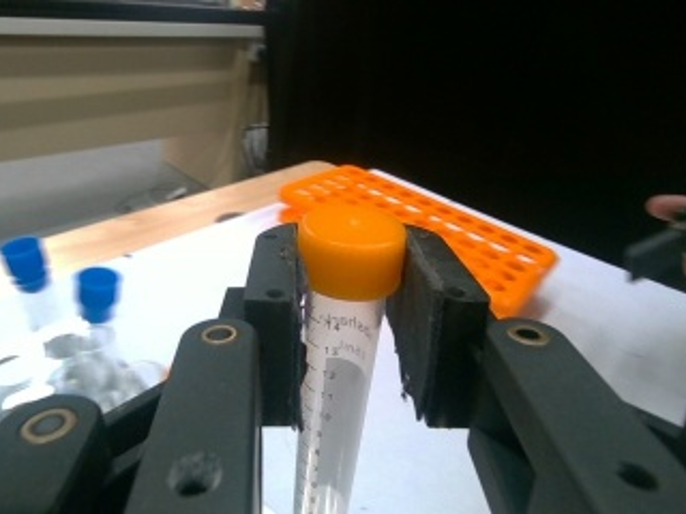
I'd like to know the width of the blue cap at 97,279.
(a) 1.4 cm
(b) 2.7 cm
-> (a) 1.4 cm
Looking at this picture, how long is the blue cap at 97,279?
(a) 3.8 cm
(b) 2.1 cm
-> (b) 2.1 cm
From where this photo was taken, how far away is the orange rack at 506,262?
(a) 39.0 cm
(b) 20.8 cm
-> (a) 39.0 cm
